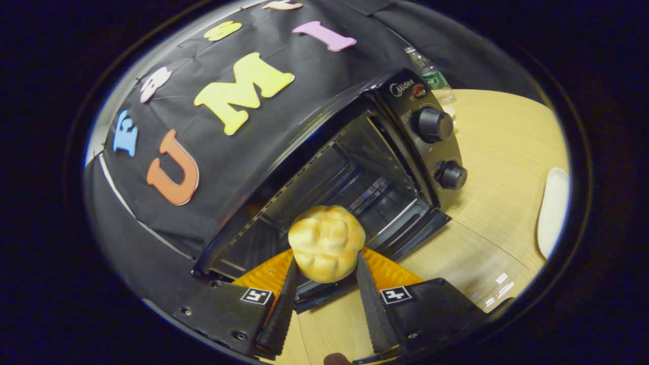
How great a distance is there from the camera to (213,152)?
1.660 feet

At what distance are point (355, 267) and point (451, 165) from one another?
0.16 metres

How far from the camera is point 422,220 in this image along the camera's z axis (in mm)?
180

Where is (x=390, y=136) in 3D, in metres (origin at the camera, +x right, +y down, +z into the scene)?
(0.057, -0.049, 0.129)

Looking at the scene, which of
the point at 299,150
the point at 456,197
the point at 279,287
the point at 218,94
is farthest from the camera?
the point at 218,94

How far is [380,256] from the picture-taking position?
11.7cm

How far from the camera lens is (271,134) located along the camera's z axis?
54.2 centimetres

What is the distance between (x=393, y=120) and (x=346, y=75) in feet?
1.96

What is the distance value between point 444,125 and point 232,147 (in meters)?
0.62

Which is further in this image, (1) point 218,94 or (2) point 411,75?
(1) point 218,94

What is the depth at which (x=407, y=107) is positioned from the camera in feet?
0.36

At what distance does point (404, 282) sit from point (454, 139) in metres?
0.18

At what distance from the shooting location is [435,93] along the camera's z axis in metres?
0.34

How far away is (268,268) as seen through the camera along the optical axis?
9.9 centimetres

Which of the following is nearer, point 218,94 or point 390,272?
point 390,272

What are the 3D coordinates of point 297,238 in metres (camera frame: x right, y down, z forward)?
(-0.021, 0.046, 0.118)

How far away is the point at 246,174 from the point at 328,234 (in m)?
0.54

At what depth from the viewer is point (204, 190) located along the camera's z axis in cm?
52.7

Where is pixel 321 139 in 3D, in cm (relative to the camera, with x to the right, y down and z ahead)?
(-0.3, -3.6, 10.7)

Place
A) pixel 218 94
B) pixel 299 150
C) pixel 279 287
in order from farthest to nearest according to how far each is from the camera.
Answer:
pixel 218 94
pixel 299 150
pixel 279 287

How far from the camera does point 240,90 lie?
1.517ft

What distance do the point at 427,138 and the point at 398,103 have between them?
0.151 ft

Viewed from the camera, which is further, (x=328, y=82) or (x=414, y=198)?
(x=328, y=82)
